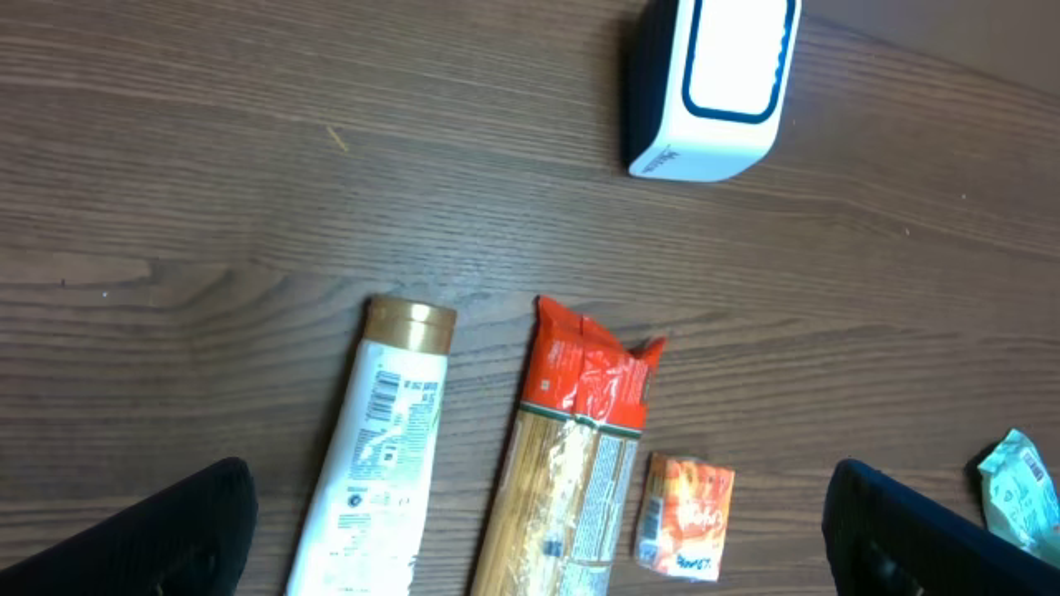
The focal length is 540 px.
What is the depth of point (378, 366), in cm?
28.4
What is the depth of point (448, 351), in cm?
31.0
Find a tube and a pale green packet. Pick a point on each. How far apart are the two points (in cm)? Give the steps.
Tube: at (361, 532), depth ≈ 28.5 cm
Pale green packet: at (1021, 505), depth ≈ 48.2 cm
Offset across the image ≈ 53.6 cm
Depth offset = 48.2 − 28.5 = 19.7 cm
Distance = √(offset across the image² + depth offset²) = √(53.6² + 19.7²) = 57.1 cm
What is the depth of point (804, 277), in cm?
43.7
